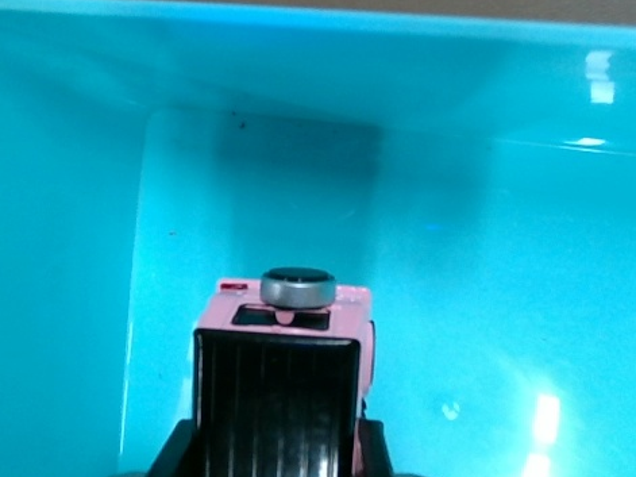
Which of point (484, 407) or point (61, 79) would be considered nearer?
point (61, 79)

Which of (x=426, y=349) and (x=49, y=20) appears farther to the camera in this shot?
(x=426, y=349)

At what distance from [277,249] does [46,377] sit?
0.10 m

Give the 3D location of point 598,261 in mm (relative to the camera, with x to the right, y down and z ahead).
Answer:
(105, 9, 195)

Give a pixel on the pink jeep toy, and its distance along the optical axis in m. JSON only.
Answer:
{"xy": [286, 379], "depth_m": 0.141}

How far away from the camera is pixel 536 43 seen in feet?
0.36

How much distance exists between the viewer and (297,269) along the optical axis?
0.534 feet

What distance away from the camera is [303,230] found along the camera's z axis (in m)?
0.21

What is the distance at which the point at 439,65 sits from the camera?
0.435 feet

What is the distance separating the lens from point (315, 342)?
13.9 centimetres

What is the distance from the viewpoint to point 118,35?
0.481 feet

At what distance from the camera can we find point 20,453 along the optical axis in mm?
178

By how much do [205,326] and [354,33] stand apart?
3.31 inches

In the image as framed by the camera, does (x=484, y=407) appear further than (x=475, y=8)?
Yes

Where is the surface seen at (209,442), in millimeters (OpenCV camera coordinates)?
(-30, 57, 144)

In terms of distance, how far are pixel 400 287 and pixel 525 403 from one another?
6.7 centimetres

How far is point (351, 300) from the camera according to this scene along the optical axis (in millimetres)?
159

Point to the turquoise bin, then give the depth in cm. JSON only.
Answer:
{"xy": [16, 203], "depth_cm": 16.6}

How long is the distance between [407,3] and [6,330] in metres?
0.17
